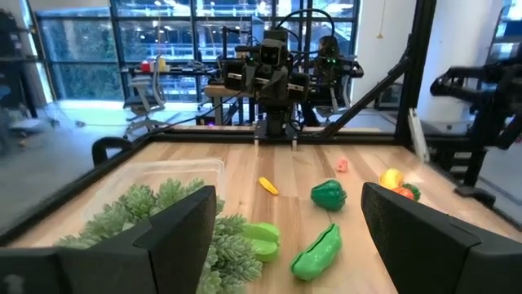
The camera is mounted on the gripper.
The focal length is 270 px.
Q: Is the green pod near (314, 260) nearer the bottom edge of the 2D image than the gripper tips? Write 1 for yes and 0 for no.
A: 1
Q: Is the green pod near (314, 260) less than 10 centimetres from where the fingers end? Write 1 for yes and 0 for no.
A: 0
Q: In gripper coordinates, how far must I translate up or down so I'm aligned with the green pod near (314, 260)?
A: 16.4 centimetres down
